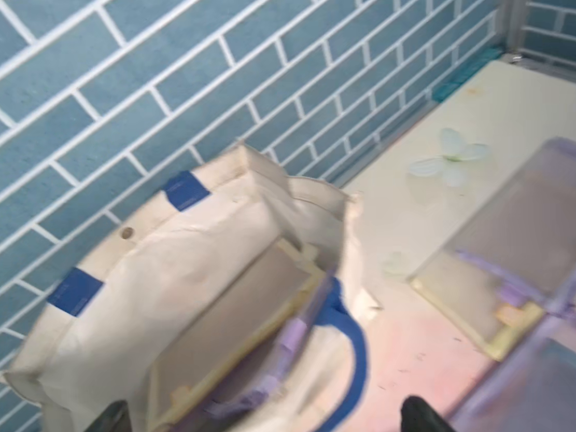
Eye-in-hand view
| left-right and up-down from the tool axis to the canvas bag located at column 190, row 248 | Left 4 inches, down 6 inches. |
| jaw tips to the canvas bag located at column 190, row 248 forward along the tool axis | 11 inches. |
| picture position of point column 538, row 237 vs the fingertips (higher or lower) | Higher. |
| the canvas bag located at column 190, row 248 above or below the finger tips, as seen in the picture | Above. |
